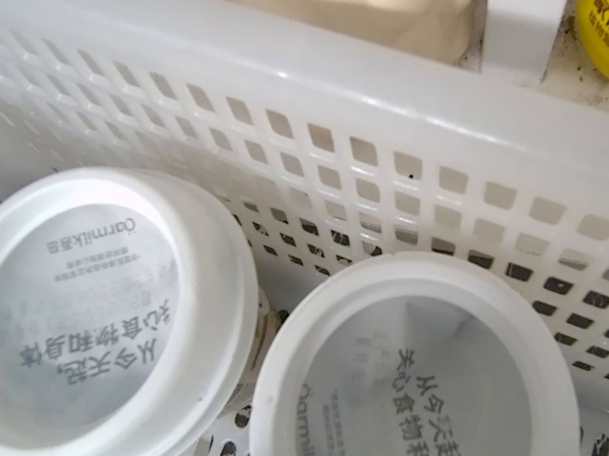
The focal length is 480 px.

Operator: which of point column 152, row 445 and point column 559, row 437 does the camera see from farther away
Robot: point column 152, row 445
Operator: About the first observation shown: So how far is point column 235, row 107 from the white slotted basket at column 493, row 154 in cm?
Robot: 6
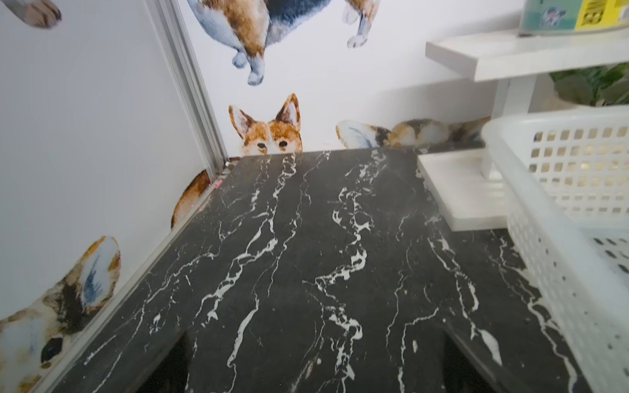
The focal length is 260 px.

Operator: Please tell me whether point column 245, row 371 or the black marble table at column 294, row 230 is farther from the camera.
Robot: black marble table at column 294, row 230
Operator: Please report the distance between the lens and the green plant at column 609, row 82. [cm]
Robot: 27
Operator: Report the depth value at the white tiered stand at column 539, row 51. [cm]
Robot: 20
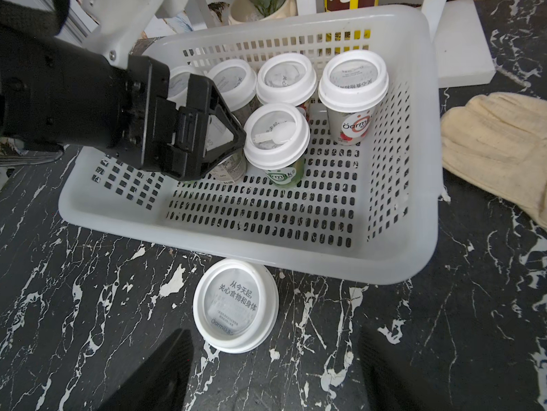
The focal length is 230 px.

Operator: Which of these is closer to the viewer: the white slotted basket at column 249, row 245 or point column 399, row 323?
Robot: white slotted basket at column 249, row 245
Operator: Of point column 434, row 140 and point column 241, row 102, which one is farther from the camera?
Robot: point column 241, row 102
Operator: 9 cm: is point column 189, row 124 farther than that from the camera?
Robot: yes
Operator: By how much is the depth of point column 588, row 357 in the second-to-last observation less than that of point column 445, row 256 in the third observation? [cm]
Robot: 7
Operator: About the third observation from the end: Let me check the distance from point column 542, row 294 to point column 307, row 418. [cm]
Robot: 7
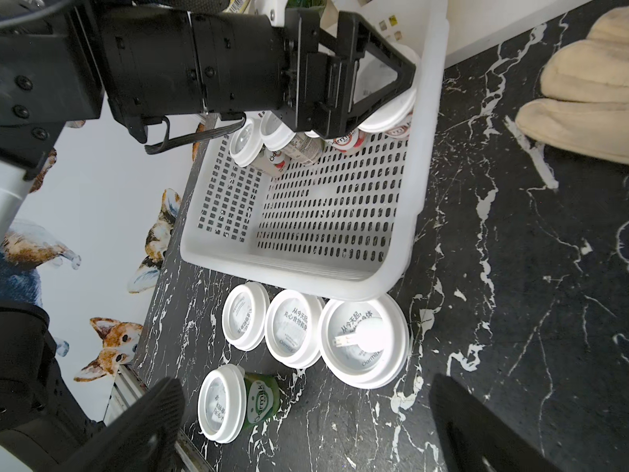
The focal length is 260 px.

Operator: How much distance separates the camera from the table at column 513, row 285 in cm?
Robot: 22
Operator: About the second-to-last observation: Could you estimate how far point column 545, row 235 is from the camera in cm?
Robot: 22
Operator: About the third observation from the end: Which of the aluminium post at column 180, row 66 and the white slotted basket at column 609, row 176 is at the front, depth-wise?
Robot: white slotted basket
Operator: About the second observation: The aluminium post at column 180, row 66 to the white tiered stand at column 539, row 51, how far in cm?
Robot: 49
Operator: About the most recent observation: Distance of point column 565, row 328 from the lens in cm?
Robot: 19
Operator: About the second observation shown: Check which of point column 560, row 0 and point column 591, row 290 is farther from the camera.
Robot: point column 560, row 0
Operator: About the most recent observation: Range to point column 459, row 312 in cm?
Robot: 23
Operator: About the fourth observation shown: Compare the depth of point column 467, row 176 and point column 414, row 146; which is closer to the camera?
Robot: point column 414, row 146
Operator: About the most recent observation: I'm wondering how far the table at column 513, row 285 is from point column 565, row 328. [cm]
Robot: 4
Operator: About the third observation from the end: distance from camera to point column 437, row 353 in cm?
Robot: 19
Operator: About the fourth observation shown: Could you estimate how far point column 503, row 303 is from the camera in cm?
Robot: 22
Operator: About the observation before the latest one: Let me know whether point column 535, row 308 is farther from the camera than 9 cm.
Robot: yes
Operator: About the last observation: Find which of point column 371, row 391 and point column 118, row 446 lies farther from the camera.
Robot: point column 371, row 391
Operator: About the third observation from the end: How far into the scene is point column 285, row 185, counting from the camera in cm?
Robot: 43
